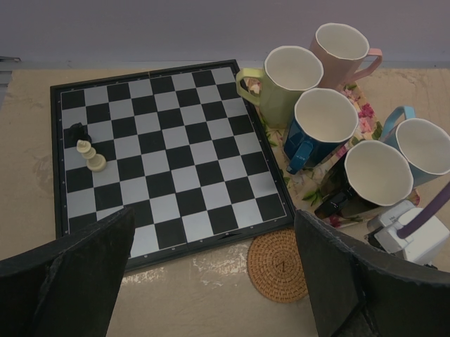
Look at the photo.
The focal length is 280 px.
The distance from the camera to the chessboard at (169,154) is 0.41 m.
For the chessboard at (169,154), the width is 0.31 m.
